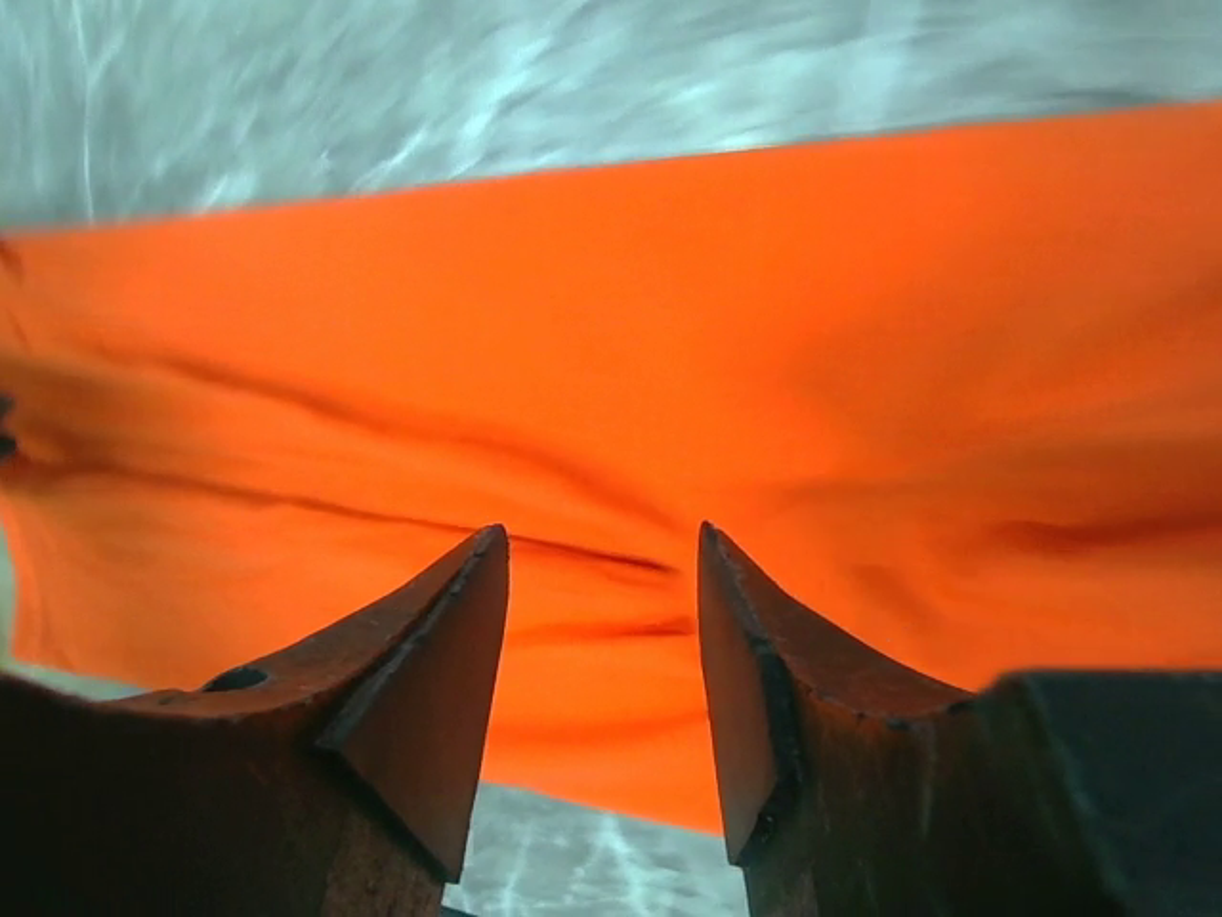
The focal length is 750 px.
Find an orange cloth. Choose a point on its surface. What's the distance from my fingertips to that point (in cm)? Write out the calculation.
Where the fingertips would meet: pixel (599, 548), depth ≈ 14.9 cm
Orange cloth: pixel (919, 362), depth ≈ 18.7 cm
Ahead = object depth - fingertip depth = 18.7 - 14.9 = 3.8 cm
Right of the fingertips ≈ 7.8 cm
Down from the fingertips ≈ -4.2 cm
Total distance = sqrt(ahead^2 + right^2 + down^2) = sqrt(3.8^2 + 7.8^2 + (-4.2)^2) = 9.6 cm
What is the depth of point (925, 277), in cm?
18.3
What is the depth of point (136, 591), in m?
0.350
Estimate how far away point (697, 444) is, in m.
0.213
